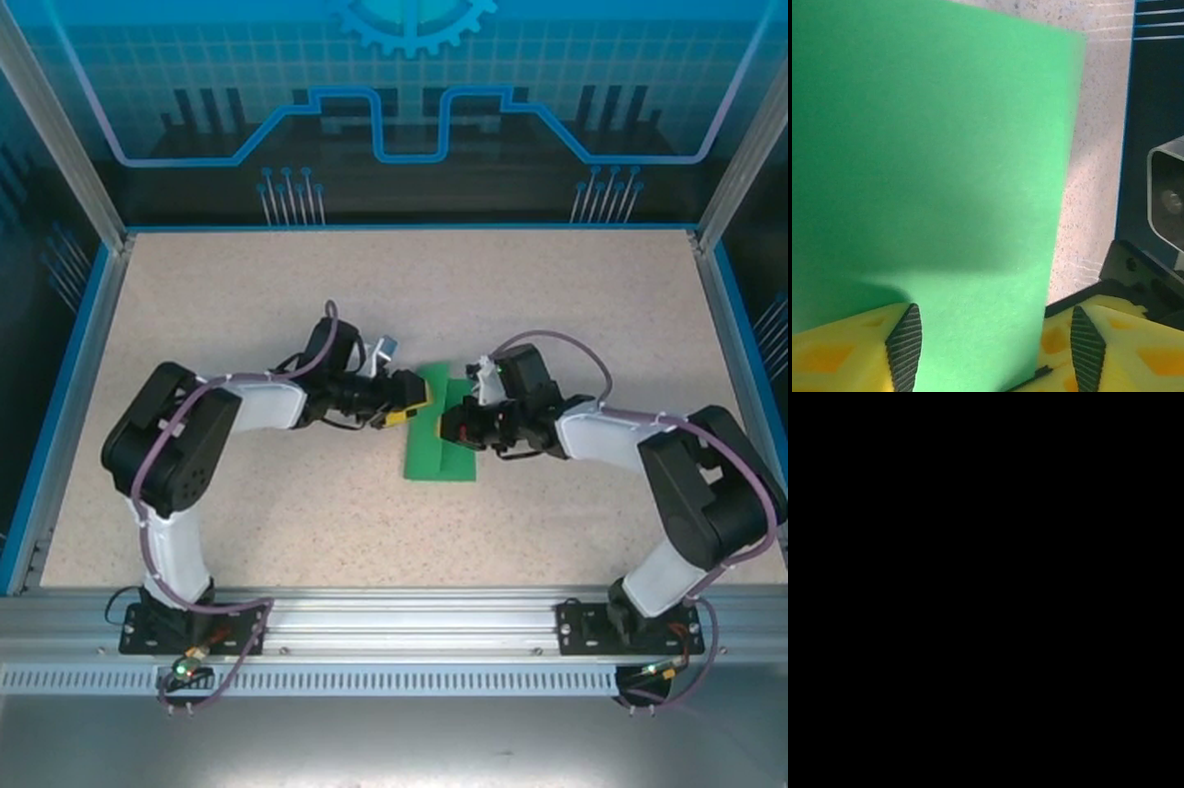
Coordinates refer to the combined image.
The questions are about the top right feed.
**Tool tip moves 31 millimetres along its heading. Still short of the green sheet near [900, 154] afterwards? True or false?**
False

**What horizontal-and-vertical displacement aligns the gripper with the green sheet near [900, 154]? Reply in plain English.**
Pointing the fingers straight at the green sheet near [900, 154] calls for a shift of 24 millimetres left and 41 millimetres up.

